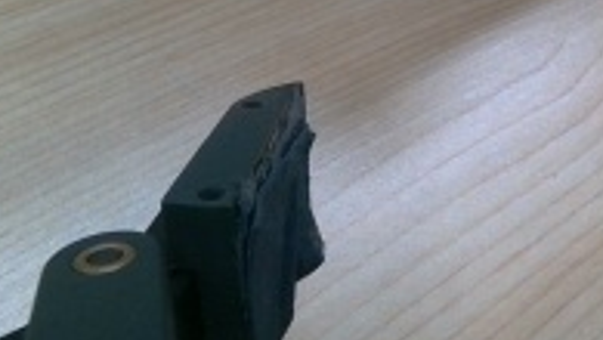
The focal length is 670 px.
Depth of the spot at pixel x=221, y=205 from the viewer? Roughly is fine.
0.07 meters from the camera.
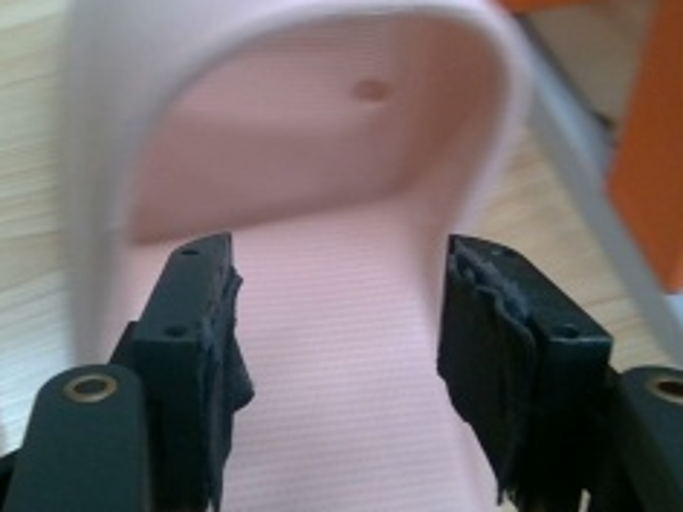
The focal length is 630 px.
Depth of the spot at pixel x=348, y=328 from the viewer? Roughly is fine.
0.17 meters from the camera.
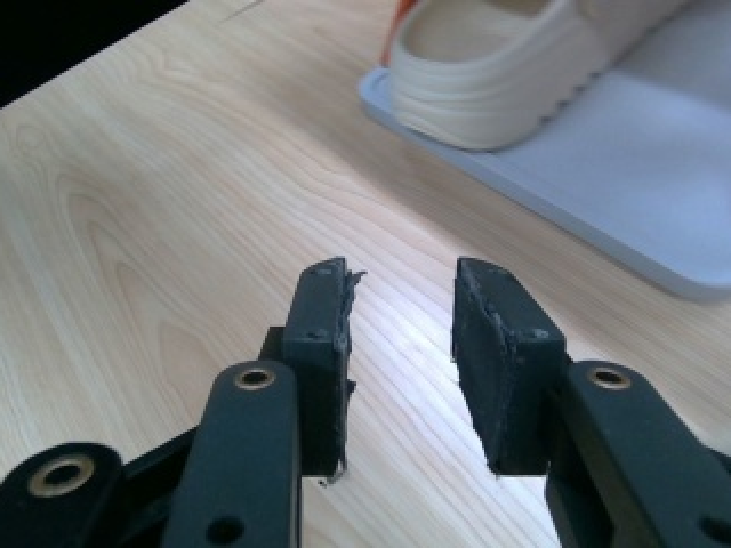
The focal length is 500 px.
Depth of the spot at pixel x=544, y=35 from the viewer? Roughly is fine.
0.24 meters from the camera.
